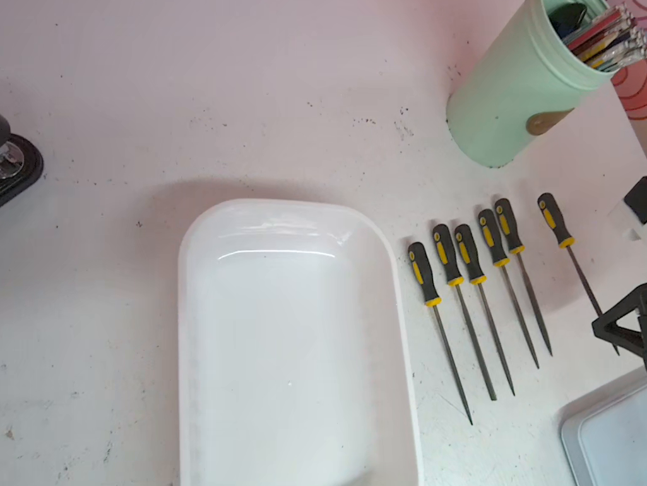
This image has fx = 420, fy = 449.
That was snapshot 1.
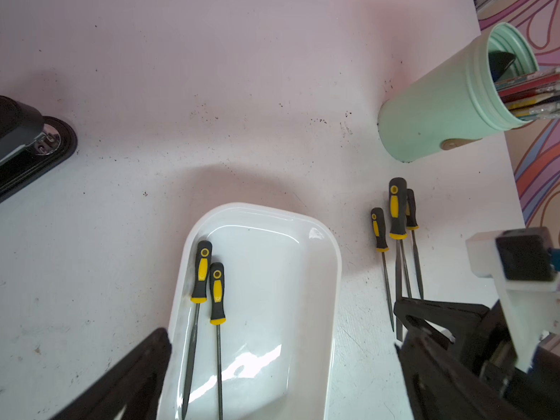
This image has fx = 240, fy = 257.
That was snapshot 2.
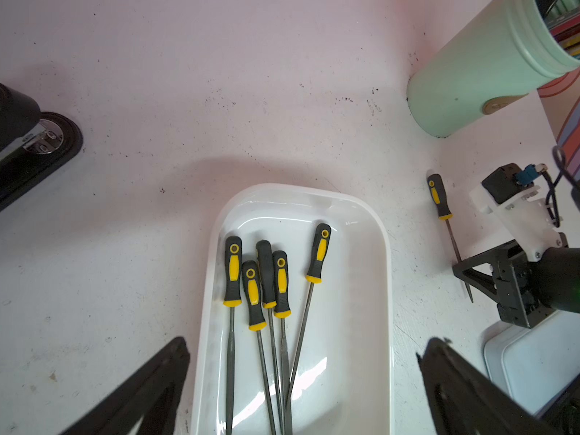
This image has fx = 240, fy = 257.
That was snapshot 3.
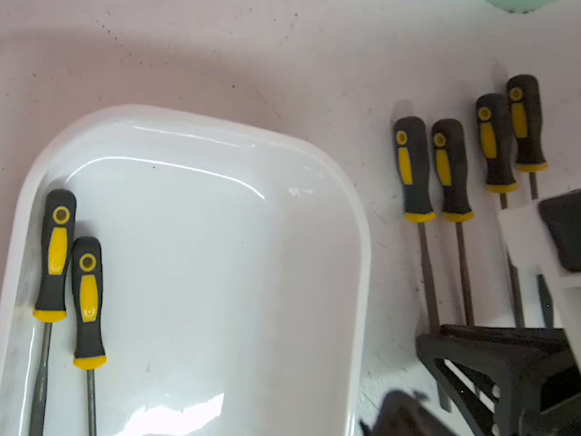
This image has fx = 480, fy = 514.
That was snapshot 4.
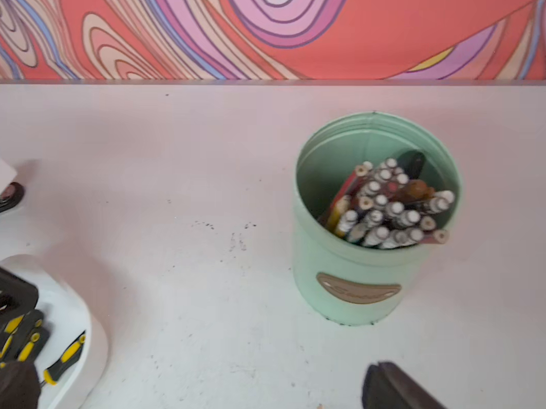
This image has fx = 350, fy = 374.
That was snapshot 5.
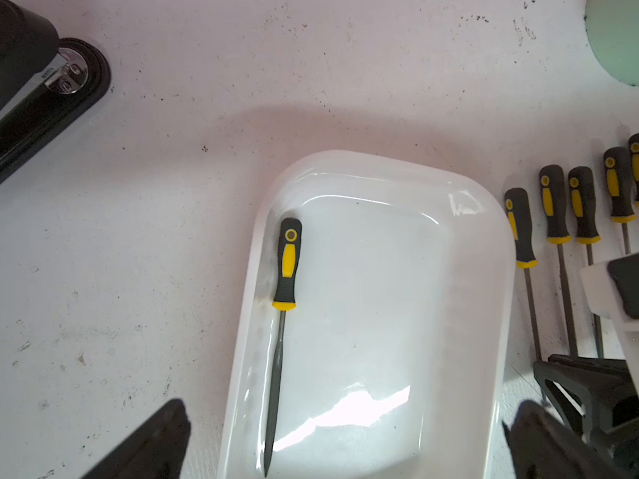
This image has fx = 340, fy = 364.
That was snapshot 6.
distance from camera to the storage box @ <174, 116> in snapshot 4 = 197 mm.
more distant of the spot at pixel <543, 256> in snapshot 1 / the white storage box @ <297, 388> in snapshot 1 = The spot at pixel <543, 256> in snapshot 1.
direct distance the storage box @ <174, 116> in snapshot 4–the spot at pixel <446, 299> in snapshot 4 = 237 mm.
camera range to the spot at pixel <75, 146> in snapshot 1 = 377 mm.
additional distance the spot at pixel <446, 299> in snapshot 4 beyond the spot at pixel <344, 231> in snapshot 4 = 107 mm.
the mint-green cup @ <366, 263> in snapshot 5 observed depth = 238 mm.
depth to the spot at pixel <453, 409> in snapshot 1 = 384 mm.
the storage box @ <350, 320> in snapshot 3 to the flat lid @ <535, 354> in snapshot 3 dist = 282 mm.
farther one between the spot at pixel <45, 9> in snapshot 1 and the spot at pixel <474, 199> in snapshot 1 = The spot at pixel <474, 199> in snapshot 1.
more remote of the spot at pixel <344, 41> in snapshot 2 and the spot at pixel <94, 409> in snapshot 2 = The spot at pixel <344, 41> in snapshot 2.
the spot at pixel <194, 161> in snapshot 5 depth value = 467 mm.
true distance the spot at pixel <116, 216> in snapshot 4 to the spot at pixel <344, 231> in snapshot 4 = 118 mm.
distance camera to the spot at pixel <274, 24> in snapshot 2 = 339 mm.
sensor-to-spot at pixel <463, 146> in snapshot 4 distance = 342 mm.
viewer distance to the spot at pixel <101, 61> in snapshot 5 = 574 mm.
